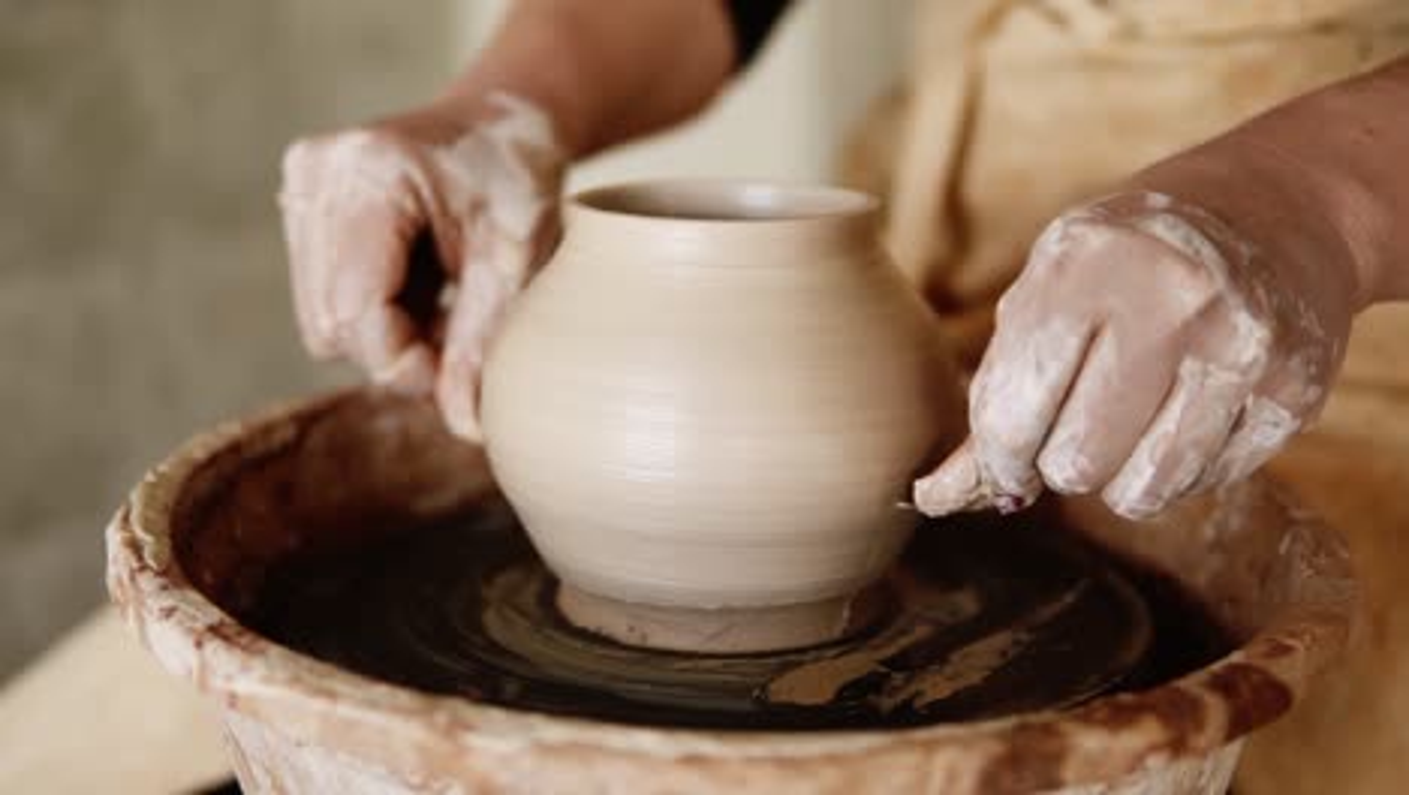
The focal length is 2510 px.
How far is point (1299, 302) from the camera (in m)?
0.66
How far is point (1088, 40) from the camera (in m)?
1.00
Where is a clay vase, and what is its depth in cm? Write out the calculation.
Pixel: (718, 411)
Edge pixels: (675, 645), (760, 188)
Apparent size = √((760 − 675)² + (645 − 188)²) = 465 px
Actual size ≈ 14.0 cm
Depth = focal length × actual size / apparent size = 2510 × 14.0 / 465 = 75.6 cm
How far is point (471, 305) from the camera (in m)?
0.88
